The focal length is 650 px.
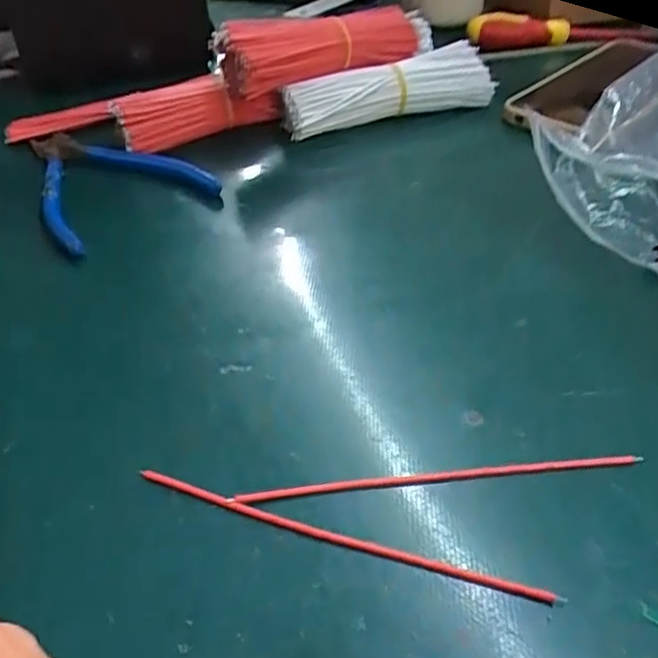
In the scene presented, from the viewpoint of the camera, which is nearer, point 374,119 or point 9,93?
point 374,119

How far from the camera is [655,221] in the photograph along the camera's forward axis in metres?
0.333

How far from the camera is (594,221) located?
343 mm

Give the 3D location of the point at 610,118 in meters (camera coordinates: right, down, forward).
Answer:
(0.155, -0.116, 0.358)

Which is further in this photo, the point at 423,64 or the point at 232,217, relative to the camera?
the point at 423,64

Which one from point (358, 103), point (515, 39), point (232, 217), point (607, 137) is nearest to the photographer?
point (607, 137)

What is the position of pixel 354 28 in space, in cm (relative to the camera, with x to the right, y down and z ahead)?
(1.7, -19.6, 42.4)

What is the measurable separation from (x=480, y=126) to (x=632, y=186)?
0.149m

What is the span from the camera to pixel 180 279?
33.8 cm

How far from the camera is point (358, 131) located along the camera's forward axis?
0.446 m

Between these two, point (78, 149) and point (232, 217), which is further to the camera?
point (78, 149)

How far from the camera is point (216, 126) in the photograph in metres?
0.432

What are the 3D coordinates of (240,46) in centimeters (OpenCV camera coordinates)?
(-5.4, -17.4, 40.0)

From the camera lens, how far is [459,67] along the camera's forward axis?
1.472ft

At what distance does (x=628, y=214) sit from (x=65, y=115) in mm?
366

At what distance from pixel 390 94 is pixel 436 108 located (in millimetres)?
39

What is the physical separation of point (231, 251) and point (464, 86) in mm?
219

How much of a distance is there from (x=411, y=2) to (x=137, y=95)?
23.8 cm

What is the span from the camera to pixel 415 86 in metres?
0.440

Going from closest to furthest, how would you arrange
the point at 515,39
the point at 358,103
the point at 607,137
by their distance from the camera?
1. the point at 607,137
2. the point at 358,103
3. the point at 515,39

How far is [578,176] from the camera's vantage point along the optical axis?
0.363 metres

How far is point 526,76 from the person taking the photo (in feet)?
1.552

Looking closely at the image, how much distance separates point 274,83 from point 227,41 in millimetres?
37
